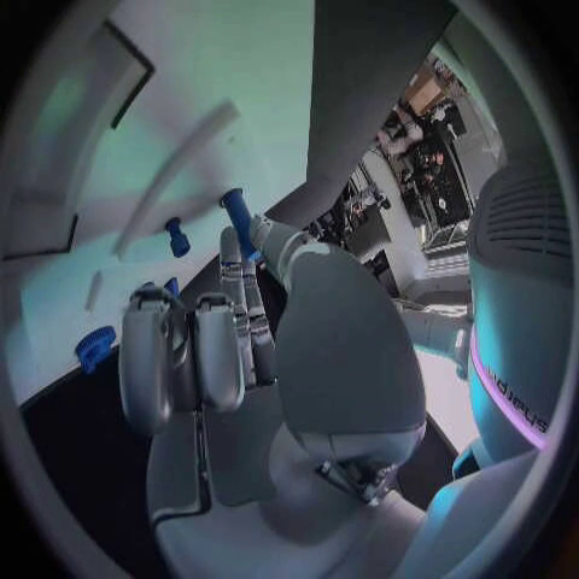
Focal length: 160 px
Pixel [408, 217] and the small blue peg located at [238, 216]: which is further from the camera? Pixel [408, 217]
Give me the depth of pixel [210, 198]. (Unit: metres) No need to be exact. 0.11 m
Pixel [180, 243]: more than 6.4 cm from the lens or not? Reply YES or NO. YES
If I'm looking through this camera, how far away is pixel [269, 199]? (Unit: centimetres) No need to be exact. 19 cm
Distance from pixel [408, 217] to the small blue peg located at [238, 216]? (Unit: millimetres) 3391 mm
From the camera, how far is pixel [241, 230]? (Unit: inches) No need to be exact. 5 in
